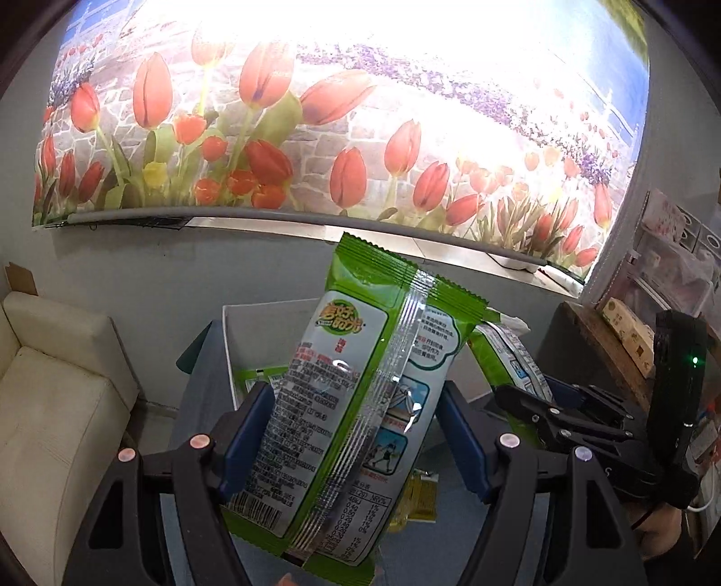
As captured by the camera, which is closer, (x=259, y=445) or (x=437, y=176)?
(x=259, y=445)

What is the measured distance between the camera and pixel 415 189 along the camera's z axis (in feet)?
1.433

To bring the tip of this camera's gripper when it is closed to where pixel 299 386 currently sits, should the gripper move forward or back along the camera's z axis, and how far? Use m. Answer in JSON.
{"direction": "back", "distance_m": 0.026}

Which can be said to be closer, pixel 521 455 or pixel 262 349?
pixel 521 455

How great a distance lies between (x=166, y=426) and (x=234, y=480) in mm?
1017

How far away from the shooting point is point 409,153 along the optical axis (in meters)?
0.393

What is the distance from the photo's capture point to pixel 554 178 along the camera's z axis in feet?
1.436

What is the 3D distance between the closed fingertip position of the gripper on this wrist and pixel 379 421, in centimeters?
3.1

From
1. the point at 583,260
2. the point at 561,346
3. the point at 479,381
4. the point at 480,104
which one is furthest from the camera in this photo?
the point at 561,346

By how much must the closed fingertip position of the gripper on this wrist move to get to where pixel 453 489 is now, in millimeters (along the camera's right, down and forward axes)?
(129, 198, 163)

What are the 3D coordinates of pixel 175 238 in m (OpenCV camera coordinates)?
(-0.354, -0.144, 0.448)

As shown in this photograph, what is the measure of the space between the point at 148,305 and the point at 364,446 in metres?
0.656

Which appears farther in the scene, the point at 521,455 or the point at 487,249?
the point at 487,249

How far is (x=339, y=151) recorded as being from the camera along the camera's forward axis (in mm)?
378

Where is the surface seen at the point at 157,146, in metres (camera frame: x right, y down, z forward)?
(-0.322, -0.268, 0.303)

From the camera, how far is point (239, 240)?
0.473m

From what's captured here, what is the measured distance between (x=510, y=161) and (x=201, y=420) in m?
0.664

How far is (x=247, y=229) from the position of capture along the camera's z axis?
0.468 meters

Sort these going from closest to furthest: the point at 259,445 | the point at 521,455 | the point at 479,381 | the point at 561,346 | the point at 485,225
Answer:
the point at 521,455, the point at 259,445, the point at 479,381, the point at 485,225, the point at 561,346

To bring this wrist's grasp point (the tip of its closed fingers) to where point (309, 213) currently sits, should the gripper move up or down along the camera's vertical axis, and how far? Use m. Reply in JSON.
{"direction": "up", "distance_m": 0.196}

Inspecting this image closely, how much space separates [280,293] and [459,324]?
18.71 inches

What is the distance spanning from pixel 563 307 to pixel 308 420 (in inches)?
31.99

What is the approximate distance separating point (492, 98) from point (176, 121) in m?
0.524

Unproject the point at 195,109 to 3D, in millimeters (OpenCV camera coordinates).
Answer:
(-246, -310, 285)

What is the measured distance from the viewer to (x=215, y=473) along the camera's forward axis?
6.3cm

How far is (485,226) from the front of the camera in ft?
1.656

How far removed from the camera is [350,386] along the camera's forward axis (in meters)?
0.106
